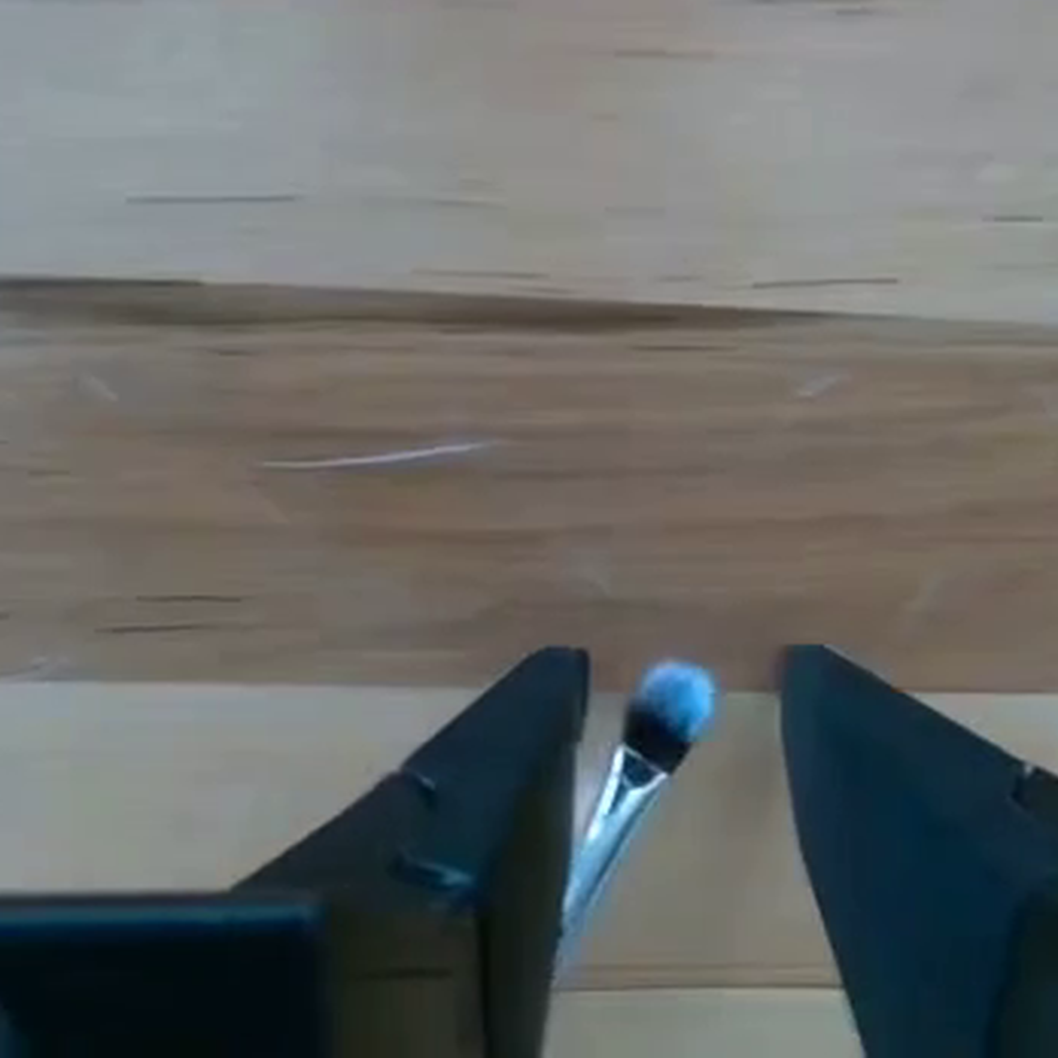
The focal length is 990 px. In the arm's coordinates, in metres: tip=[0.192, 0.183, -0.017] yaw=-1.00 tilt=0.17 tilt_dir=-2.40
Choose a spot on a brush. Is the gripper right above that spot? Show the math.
Brush: pixel (673, 706)
Where the gripper would land: (696, 681)
Gap right in the image ≈ -0.003 m
Gap up in the image ≈ 0.001 m
Image right, in the arm's axes = (cos(yaw), sin(yaw)) = (cos(-1.00), sin(-1.00)) = (0.540, -0.841)
Image up, in the arm's axes = (-sin(yaw), cos(yaw)) = (0.841, 0.540)
Move = gap right × image right + gap up × image up = -0.003 × (0.540, -0.841) + 0.001 × (0.841, 0.540) = (-0.001, 0.003) m
Target = tip + move = (0.192, 0.183) + (-0.001, 0.003) = (0.191, 0.186) m
Distance to move = √((-0.001)² + 0.003²) = 0.003 m
Lined up (within 0.02 m)? 0.003 < 0.02, so yes
